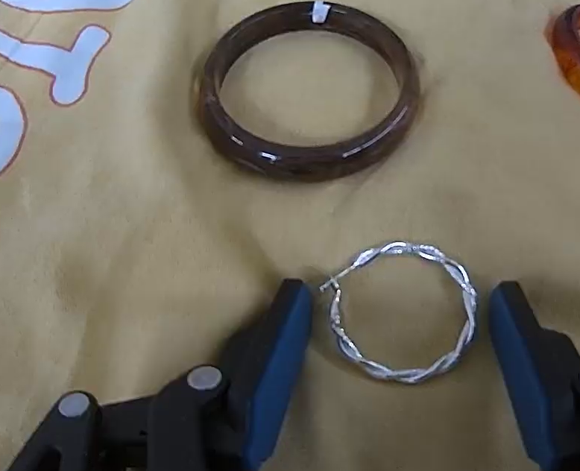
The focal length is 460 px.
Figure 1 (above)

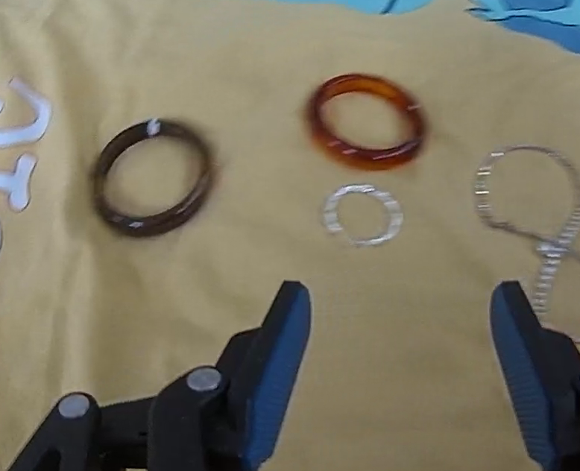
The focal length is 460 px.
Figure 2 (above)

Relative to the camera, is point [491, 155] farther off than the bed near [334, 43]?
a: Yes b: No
b
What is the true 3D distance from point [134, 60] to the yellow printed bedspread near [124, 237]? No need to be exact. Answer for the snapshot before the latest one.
7 centimetres
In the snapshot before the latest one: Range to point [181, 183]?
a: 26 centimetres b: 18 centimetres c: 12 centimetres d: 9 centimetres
c
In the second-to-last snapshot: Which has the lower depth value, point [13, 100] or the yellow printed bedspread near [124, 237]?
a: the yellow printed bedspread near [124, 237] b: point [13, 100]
a
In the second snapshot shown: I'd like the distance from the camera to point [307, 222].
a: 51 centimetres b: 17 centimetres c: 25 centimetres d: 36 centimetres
c
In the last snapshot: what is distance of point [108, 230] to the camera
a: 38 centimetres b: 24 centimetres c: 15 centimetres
b
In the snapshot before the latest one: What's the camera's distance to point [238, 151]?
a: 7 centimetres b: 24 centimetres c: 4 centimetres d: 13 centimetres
d
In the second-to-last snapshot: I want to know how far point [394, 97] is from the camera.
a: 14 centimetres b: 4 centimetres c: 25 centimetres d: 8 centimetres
a
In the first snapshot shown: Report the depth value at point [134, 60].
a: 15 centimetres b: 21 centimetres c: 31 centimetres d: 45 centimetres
a
